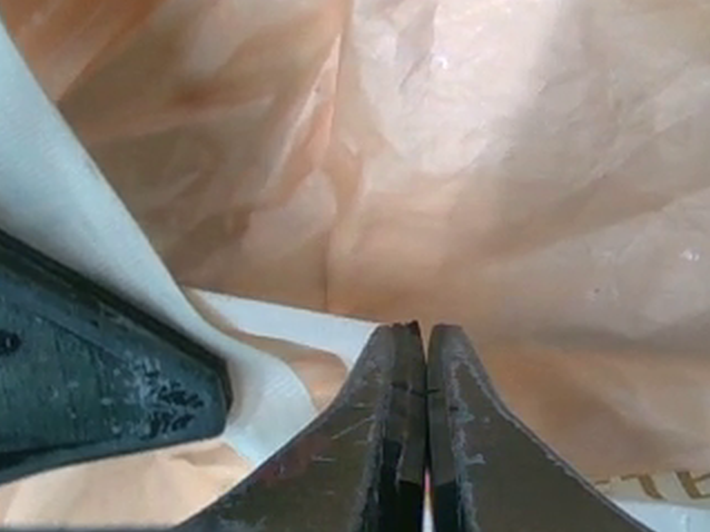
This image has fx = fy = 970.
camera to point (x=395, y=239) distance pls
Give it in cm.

19.3

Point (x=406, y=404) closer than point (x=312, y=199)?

yes

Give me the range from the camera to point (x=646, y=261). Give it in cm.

17.6

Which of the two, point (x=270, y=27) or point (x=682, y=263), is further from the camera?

point (x=270, y=27)

